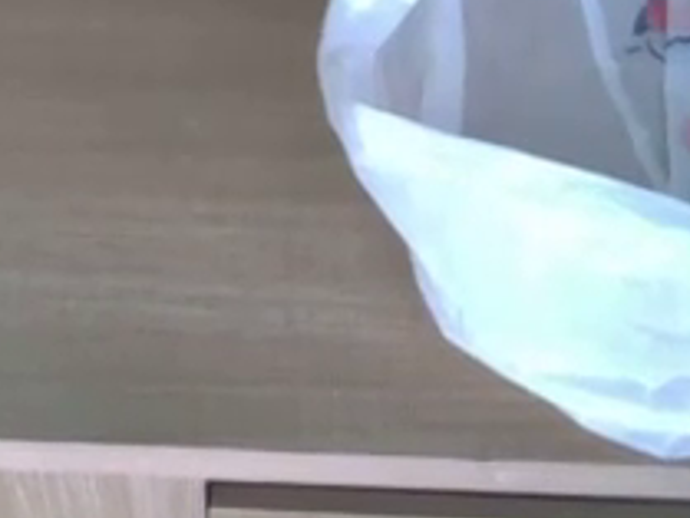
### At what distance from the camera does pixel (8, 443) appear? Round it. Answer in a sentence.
In this image, the depth of pixel (8, 443) is roughly 43 centimetres.

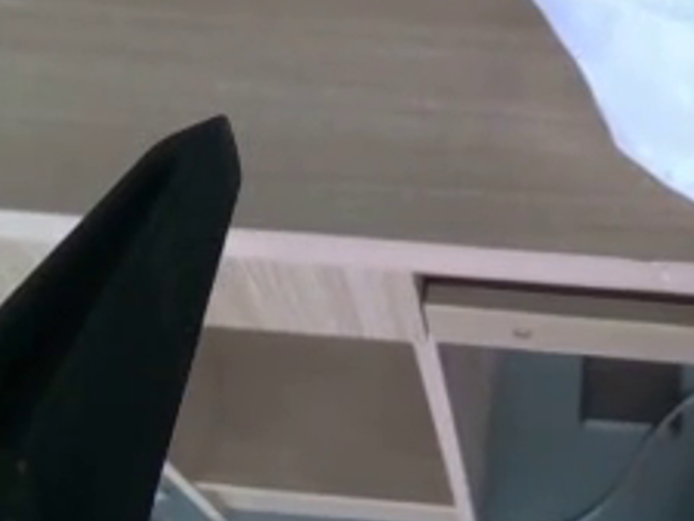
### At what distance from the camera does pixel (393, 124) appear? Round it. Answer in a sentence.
In this image, the depth of pixel (393, 124) is roughly 50 centimetres.

